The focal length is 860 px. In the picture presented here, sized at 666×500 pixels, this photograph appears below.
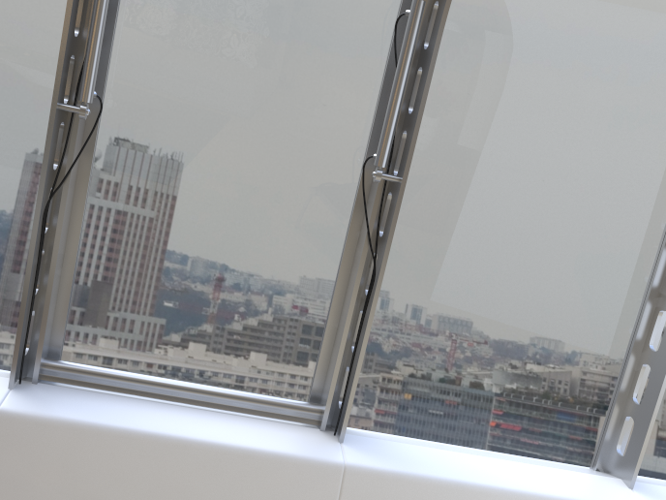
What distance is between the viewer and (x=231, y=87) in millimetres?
4020

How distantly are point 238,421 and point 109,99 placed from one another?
1620 millimetres

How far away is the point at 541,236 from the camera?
4334 mm

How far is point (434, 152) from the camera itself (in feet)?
13.7

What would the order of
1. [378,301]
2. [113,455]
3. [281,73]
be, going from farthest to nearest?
1. [378,301]
2. [281,73]
3. [113,455]

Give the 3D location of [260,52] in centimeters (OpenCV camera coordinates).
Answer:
(-33, -91, 400)

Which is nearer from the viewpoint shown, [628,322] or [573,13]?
[573,13]

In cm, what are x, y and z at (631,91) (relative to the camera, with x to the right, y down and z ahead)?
(147, -78, 422)

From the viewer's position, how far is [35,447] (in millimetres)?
3705

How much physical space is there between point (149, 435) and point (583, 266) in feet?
7.54

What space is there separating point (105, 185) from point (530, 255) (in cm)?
212

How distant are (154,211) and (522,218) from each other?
71.3 inches

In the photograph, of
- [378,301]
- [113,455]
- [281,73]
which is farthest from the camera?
[378,301]

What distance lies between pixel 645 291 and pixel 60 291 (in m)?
2.95

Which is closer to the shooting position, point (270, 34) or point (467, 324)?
point (270, 34)

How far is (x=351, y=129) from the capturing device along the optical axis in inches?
162

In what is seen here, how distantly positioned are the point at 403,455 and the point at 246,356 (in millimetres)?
920

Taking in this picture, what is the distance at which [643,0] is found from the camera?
13.2 ft

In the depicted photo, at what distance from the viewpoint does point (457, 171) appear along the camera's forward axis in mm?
4216

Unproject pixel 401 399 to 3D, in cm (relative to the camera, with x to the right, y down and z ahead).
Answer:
(36, 78, 445)

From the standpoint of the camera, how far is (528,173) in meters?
4.25

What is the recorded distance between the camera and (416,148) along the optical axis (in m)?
4.17

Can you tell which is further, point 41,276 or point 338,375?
point 338,375
